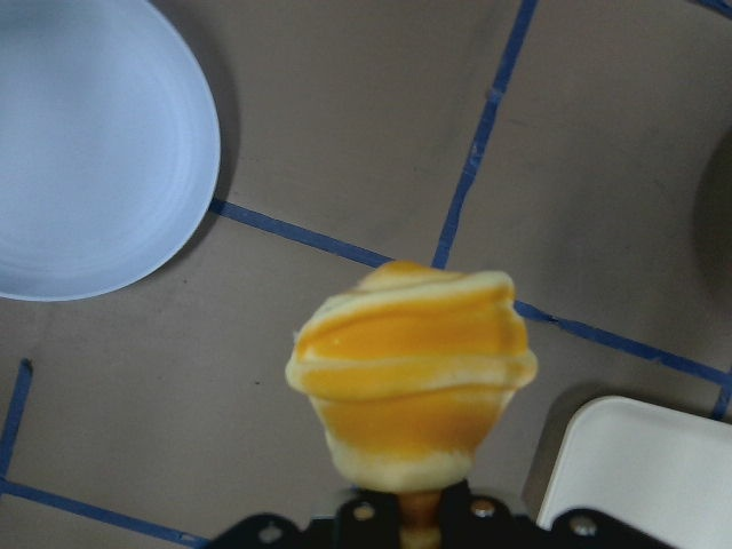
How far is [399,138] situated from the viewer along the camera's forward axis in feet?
1.172

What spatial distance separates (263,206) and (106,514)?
9.87 inches

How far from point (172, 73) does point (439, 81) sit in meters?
0.174

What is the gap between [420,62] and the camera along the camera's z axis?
0.351 m

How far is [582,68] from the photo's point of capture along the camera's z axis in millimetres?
356

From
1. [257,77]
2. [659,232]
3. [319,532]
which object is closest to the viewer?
[319,532]

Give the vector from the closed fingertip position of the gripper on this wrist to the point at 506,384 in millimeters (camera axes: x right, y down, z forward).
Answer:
(18, -34, -46)

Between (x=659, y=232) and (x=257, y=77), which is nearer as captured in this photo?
(x=257, y=77)

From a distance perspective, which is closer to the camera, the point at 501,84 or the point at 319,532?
the point at 319,532

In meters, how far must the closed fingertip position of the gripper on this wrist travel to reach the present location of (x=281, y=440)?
0.242

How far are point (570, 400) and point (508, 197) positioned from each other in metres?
0.156

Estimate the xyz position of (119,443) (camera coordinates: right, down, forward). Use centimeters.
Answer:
(-17.6, 11.9, 37.7)

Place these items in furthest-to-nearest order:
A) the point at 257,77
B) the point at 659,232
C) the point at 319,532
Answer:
the point at 659,232, the point at 257,77, the point at 319,532

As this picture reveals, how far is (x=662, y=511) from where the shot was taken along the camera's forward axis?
39.8 cm

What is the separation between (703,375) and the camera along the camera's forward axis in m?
0.390

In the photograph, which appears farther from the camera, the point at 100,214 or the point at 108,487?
the point at 108,487

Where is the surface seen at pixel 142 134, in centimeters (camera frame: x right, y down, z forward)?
(-14.8, -9.3, 34.8)

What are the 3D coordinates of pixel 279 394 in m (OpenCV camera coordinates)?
(-0.063, 0.084, 0.378)

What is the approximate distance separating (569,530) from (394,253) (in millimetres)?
272

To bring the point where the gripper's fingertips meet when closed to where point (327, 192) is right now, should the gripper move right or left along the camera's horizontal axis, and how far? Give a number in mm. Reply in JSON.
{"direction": "left", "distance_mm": 39}

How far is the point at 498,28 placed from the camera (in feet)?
1.149

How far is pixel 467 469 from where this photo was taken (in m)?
0.122

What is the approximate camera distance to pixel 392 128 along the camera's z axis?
0.356 metres

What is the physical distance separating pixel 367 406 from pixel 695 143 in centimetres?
36.2

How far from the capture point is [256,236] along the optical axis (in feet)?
1.189

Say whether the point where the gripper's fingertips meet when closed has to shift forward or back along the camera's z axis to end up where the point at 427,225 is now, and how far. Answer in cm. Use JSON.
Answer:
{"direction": "forward", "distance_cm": 20.6}

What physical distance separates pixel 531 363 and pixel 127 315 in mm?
319
